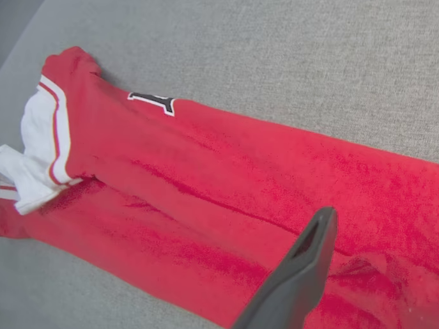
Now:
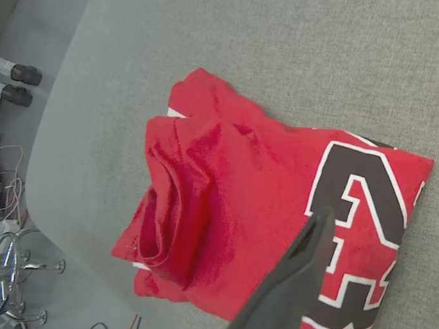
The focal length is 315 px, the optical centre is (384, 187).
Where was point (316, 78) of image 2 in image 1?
[256, 55]
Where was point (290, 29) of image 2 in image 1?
[234, 14]
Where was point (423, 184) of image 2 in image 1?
moved
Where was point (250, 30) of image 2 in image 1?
[194, 18]
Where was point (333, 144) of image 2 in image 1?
moved
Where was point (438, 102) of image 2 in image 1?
[370, 66]
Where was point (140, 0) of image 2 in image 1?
[88, 1]
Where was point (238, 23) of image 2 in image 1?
[183, 13]
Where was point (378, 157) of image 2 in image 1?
moved
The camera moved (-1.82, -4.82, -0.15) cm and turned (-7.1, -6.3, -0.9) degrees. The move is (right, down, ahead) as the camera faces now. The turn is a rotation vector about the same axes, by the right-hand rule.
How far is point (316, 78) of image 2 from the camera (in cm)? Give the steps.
In image 1: (256, 55)
Lens distortion: small
With the camera's turn undone = (256, 55) rotated by (7.1, 6.3, 0.9) degrees = (291, 11)
Disparity in y = 11 - 78 = -67 px
Pixels from centre = 11 - 187 = -176 px
Depth = (focal length · move down - pixels from centre · move ahead) / disparity = (315 · (-4.82) - (-176) · (-0.15)) / (-67) = (-1518.3 - 26.4) / (-67) = -1544.7 / (-67) = 23.1 cm
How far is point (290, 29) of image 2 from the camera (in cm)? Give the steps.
In image 1: (234, 14)
Lens distortion: small
With the camera's turn undone = (234, 14) rotated by (7.1, 6.3, 0.9) degrees = (268, -33)
Disparity in y = -33 - 29 = -62 px
Pixels from centre = -33 - 187 = -220 px
Depth = (focal length · move down - pixels from centre · move ahead) / disparity = (315 · (-4.82) - (-220) · (-0.15)) / (-62) = (-1518.3 - 33) / (-62) = -1551.3 / (-62) = 25.0 cm
